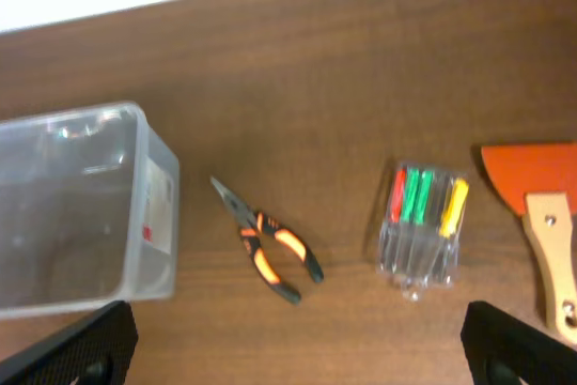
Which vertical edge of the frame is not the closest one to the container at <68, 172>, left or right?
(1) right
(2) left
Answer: 1
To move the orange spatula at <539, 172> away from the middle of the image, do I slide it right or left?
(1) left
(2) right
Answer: 2
